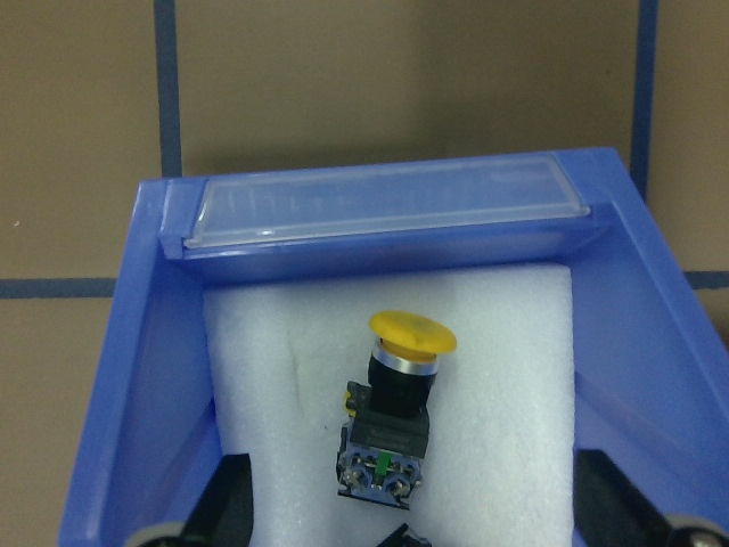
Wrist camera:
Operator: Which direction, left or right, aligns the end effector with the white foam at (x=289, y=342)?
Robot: Left.
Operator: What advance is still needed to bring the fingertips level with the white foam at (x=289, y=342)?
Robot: Roughly 0.088 metres.
